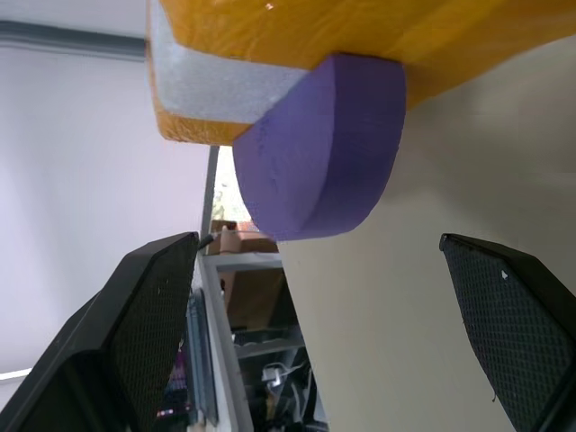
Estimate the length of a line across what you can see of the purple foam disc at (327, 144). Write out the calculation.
Actual size ≈ 4.7 cm
Edge pixels: (284, 97), (378, 199)
Apparent size = √((378 − 284)² + (199 − 97)²) = 139 px
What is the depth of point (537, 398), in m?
0.065
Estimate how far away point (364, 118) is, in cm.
9.8
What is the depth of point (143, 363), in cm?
6.6
